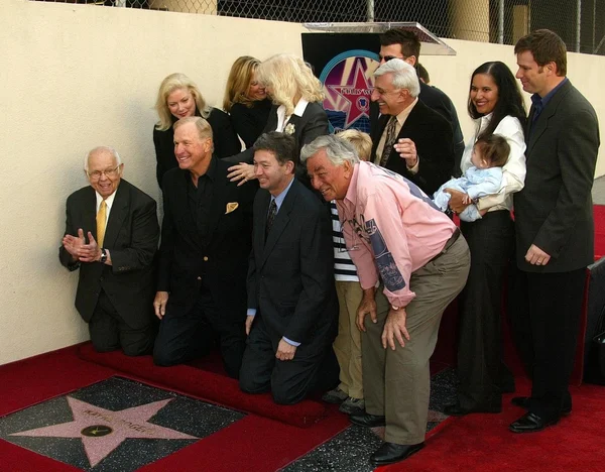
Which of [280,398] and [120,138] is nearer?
[280,398]

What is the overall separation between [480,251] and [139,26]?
2728mm

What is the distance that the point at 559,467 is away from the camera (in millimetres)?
3508

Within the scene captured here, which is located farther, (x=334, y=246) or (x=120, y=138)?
(x=120, y=138)

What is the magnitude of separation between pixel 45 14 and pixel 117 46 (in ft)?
1.75

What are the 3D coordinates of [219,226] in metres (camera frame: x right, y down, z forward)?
(-0.48, -0.06, 4.65)

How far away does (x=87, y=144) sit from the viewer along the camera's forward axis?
16.6 feet

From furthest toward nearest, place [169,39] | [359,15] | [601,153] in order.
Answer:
[601,153] → [359,15] → [169,39]

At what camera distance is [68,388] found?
4469 millimetres

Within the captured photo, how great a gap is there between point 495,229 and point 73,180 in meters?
2.62

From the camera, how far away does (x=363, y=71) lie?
473cm

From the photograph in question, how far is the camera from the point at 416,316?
3627 millimetres

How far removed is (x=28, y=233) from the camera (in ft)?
15.8

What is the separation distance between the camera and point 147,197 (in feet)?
16.1

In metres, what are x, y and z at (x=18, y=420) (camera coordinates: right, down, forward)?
(-1.43, 0.93, 4.06)

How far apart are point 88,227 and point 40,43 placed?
110 centimetres

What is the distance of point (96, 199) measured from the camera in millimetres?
4867

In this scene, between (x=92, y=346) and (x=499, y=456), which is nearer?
(x=499, y=456)

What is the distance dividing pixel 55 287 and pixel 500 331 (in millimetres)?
2703

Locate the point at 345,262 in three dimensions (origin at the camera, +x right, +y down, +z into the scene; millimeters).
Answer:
(223, 139, 4188)

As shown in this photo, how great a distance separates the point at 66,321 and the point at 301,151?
7.49 ft

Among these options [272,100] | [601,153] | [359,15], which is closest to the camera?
[272,100]

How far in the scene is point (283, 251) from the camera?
4137 millimetres
